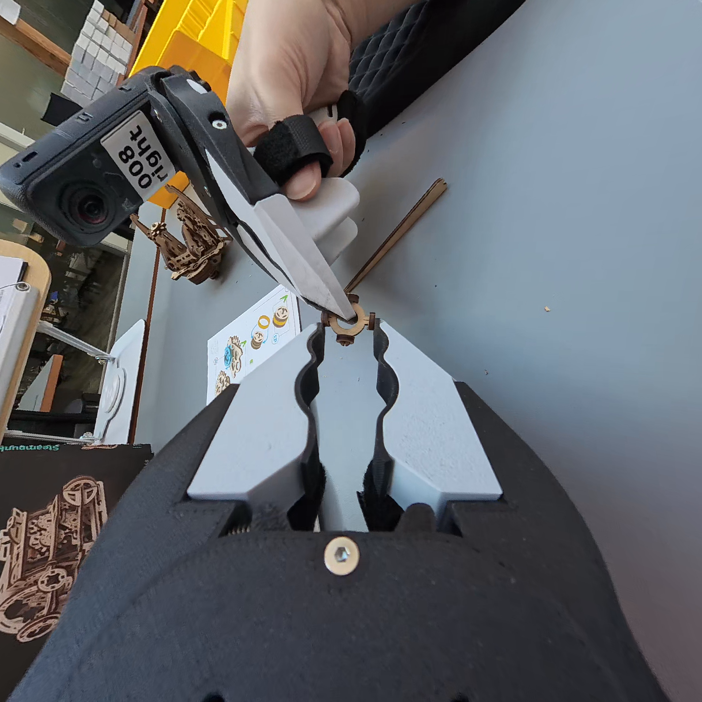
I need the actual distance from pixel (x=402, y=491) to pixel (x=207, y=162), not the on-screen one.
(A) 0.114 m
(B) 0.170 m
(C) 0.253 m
B

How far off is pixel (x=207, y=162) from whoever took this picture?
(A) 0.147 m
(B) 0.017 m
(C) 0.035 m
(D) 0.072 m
A

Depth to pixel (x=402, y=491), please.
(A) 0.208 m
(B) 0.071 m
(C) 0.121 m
B

